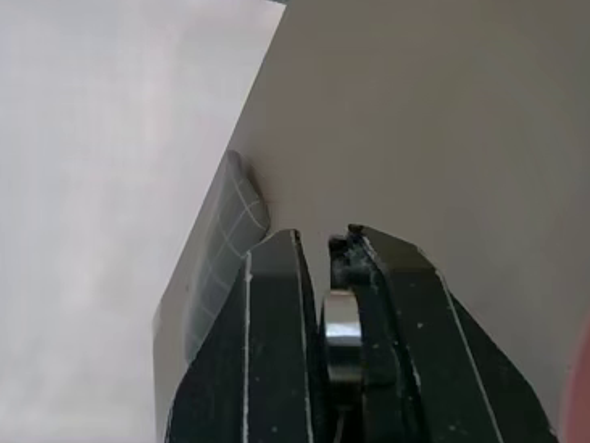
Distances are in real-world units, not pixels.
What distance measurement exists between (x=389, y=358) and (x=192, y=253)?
0.792m

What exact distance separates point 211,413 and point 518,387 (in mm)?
31

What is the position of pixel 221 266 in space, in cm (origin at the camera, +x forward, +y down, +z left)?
(64.0, 4.5, 7.4)

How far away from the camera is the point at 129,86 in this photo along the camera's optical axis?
0.937 metres

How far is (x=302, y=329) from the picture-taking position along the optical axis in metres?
0.068

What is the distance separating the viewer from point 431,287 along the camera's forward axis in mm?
76

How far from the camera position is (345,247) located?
93mm

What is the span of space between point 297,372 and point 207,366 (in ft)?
0.034

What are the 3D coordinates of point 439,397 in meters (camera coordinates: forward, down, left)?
(0.063, 0.017, -0.014)

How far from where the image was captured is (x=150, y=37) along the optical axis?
2.904 ft

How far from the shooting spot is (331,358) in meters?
0.066

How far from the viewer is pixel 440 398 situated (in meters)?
0.063

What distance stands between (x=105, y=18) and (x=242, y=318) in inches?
34.40

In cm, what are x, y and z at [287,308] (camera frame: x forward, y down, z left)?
(7.1, 1.0, 0.1)

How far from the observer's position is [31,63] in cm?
88.1

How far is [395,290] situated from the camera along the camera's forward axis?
0.075 meters
